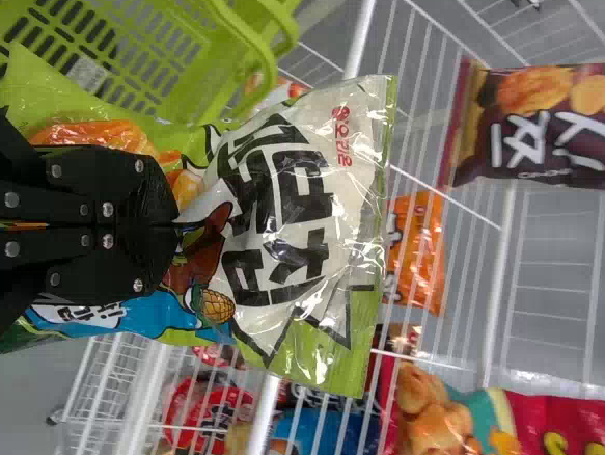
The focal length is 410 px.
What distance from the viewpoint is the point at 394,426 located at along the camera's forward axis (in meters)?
0.352

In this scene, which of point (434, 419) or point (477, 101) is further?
point (477, 101)

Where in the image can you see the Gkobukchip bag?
(292, 215)

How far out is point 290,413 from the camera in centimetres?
54.1

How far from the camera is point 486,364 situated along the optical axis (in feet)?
1.361

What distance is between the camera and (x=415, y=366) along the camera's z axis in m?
0.367

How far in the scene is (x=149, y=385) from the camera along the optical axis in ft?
1.670

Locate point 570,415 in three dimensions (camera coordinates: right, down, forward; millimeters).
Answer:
(212, 149, 316)

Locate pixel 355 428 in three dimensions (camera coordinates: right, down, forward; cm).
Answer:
(5.8, 22.1, 44.7)

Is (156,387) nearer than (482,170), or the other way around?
(482,170)

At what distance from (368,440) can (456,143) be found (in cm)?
32.3

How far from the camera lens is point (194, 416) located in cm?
59.9

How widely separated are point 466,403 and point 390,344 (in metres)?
0.176

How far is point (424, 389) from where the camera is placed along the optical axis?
34.5 centimetres

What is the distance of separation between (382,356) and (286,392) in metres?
0.222

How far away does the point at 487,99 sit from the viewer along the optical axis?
1.300ft

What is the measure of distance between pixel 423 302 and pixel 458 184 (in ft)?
0.626

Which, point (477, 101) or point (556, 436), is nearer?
point (556, 436)
